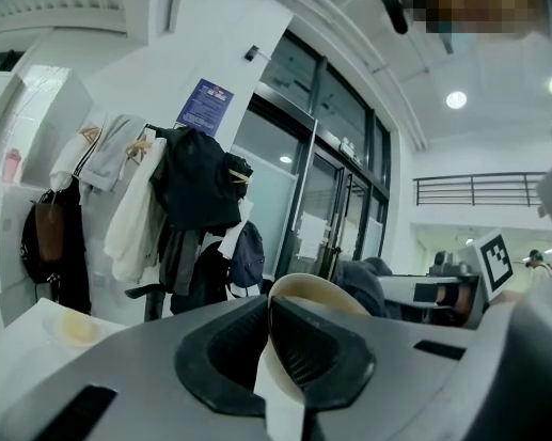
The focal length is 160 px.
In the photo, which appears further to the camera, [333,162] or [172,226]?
[333,162]

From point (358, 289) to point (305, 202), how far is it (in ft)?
6.096

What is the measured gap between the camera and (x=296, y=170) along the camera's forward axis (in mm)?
1976

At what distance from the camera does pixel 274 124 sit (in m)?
1.800

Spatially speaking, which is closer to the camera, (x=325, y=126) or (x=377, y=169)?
(x=325, y=126)

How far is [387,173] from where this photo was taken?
3.438 metres

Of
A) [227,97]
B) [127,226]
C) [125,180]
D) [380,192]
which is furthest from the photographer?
[380,192]

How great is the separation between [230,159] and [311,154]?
4.467 feet

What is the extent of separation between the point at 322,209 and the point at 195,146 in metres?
1.811

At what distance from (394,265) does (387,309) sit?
3.906 meters

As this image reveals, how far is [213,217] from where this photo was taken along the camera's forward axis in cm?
68.5

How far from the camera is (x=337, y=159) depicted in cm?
228.4

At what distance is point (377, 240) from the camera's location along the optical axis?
3145mm

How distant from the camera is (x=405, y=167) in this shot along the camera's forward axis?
11.270 feet

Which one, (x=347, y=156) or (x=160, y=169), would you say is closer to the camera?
(x=160, y=169)

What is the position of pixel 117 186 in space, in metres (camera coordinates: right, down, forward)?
(-0.733, -0.158, 0.549)

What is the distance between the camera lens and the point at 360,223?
270.6 cm

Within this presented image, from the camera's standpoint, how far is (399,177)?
3201 millimetres

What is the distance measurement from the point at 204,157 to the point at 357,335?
83.3 centimetres

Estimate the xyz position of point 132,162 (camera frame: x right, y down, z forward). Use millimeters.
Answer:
(-755, -306, 646)

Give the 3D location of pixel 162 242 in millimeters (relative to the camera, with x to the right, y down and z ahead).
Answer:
(-668, 137, 825)

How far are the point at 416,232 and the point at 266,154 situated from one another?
5.063 m

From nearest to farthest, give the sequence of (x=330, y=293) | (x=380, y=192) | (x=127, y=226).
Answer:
(x=330, y=293), (x=127, y=226), (x=380, y=192)
